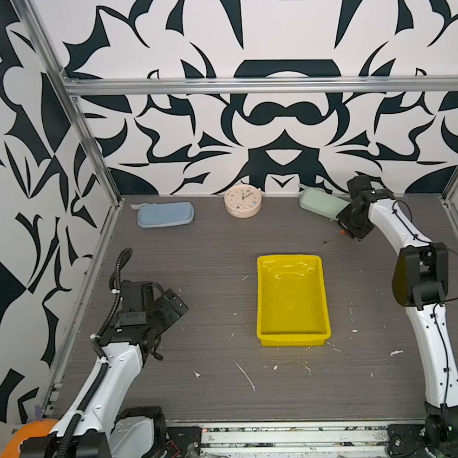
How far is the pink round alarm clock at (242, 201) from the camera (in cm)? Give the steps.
Endpoints: (224, 201), (261, 201)
True span ~ 12.5 cm
Span in pixels = 261 - 224 = 37 px
Focal length ~ 350 px
Depth = focal length * true span / span in pixels = 350 * 12.5 / 37 = 118.2 cm
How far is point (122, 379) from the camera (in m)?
0.54
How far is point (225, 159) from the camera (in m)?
1.17
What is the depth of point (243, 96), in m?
1.00
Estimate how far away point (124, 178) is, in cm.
122.1
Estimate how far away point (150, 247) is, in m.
1.10
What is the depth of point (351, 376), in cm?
85.5
